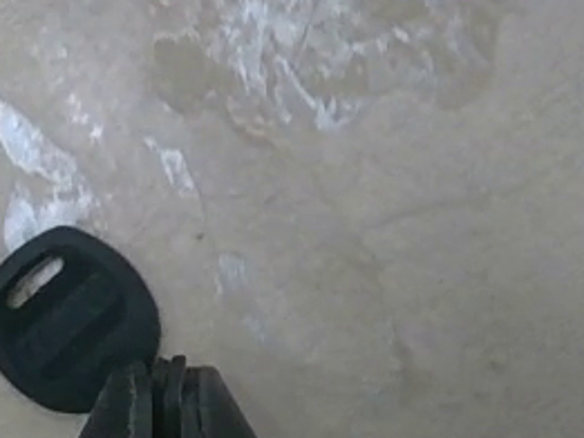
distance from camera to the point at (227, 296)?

The range from the camera to the point at (227, 296) is 6.3 inches.

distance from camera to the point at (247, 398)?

The range from the camera to the point at (247, 398) is 6.3 inches.

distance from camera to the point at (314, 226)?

The range from the camera to the point at (314, 226) is 6.3 inches.

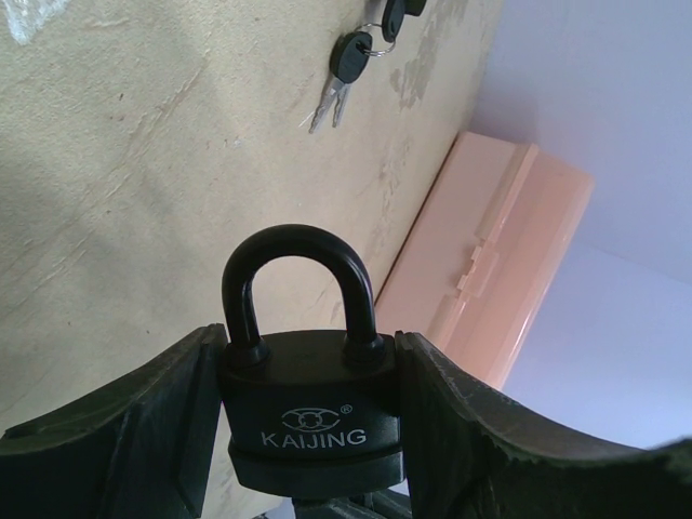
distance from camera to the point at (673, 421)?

The range from the camera to the point at (673, 421) is 31.8 inches.

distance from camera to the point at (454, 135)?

The range from the camera to the point at (454, 135) is 27.8 inches.

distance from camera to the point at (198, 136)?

The range from the camera to the point at (198, 136) is 6.6 inches.

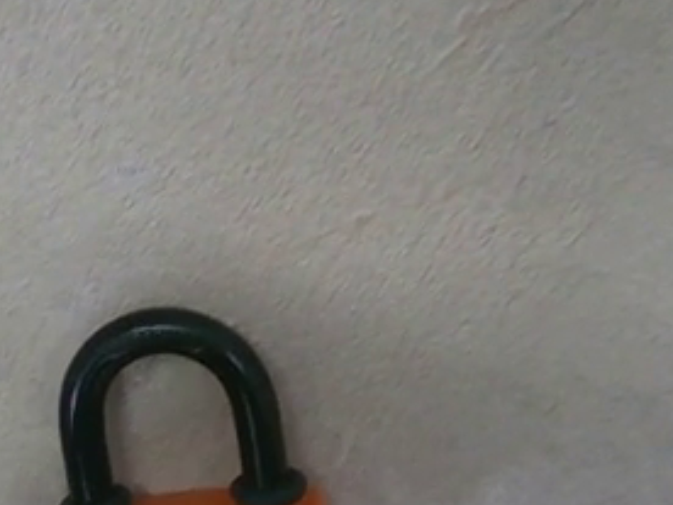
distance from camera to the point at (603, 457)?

The range from the camera to the point at (603, 457) is 6.4 inches.

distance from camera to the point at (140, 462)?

The range from the camera to the point at (140, 462) is 6.3 inches.

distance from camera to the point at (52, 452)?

The range from the camera to the point at (52, 452) is 6.3 inches.

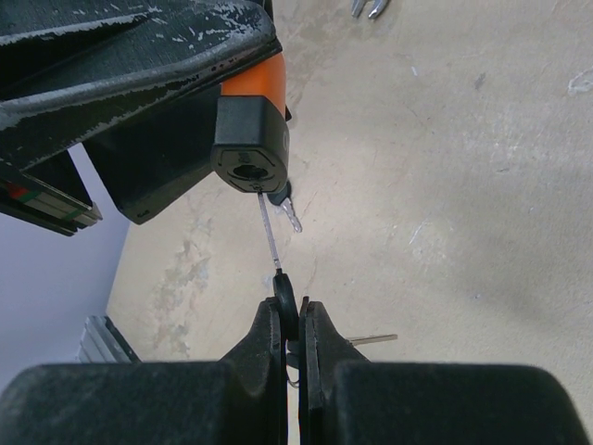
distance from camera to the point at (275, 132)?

The range from the camera to the point at (275, 132) is 4.8 inches.

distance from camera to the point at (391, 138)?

The range from the camera to the point at (391, 138) is 11.8 inches.

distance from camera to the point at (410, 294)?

The range from the camera to the point at (410, 294) is 10.5 inches.

